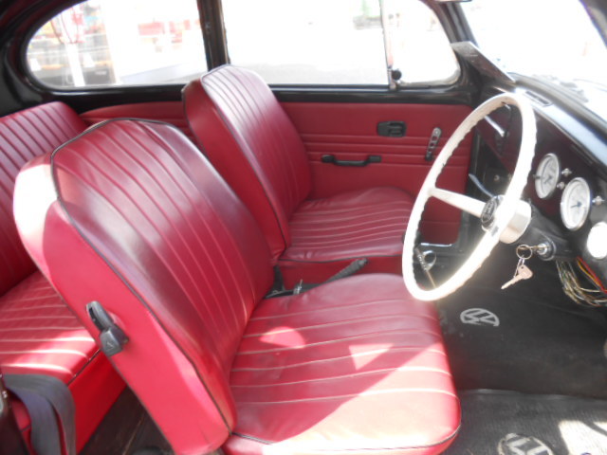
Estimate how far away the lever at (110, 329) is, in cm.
68.2
